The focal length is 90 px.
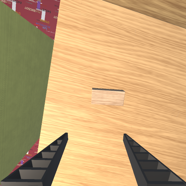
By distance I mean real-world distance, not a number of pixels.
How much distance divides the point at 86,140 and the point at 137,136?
17.1 centimetres

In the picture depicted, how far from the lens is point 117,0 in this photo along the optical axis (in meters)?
0.568

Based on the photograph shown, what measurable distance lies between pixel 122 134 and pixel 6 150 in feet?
2.732

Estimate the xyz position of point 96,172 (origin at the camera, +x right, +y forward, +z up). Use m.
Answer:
(0.016, 0.341, -0.295)

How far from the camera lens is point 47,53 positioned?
0.846 meters

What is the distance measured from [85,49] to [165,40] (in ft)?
0.691

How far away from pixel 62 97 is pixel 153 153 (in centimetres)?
36.6

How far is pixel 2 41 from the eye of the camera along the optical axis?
454 mm

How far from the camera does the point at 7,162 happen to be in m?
0.707

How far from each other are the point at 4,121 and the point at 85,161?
0.579 m

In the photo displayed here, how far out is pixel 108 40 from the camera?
23.7 centimetres

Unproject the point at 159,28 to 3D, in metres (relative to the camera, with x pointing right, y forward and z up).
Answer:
(0.169, 0.226, 0.165)

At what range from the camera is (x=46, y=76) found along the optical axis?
94.2 centimetres

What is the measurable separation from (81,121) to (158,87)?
25.5cm

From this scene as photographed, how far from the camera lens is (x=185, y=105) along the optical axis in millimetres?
272

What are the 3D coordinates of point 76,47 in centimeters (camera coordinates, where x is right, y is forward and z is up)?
(-4.2, 24.3, 11.9)

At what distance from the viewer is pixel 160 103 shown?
0.895ft

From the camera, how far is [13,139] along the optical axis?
27.81 inches
